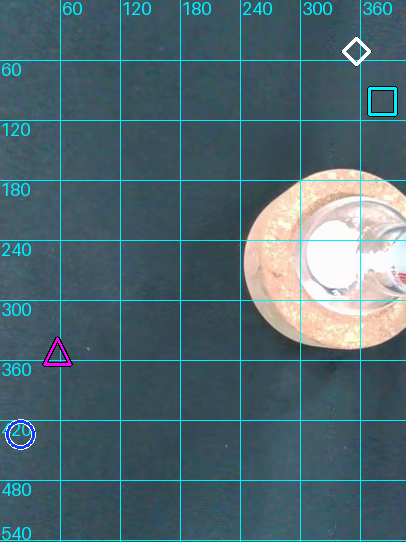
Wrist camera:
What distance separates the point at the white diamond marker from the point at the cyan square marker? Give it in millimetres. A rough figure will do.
29
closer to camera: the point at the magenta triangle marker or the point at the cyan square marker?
point at the magenta triangle marker
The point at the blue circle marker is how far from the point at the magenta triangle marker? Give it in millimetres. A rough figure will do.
37
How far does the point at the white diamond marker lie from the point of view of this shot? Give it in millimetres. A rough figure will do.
265
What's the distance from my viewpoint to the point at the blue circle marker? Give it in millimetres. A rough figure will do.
220
